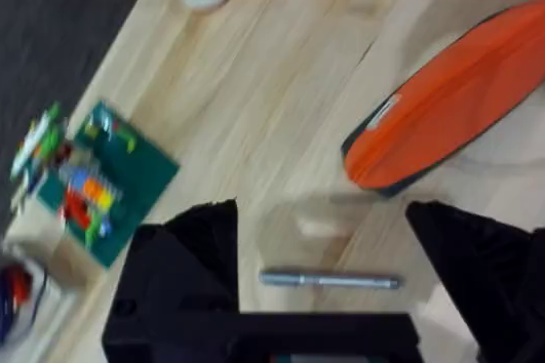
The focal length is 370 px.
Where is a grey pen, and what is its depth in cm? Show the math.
Location: (329, 281)
Edge pixels: (259, 277), (399, 281)
Size in pixels = sqrt((399 - 259)^2 + (281 - 277)^2) = 140 px
Real size ≈ 14.2 cm
Depth = focal length * real size / size in pixels = 370 * 14.2 / 140 = 37.5 cm
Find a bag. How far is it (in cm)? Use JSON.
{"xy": [456, 91], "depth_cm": 29.8}
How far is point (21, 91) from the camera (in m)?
1.747
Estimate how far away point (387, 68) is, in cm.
40.6
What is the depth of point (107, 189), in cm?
41.6
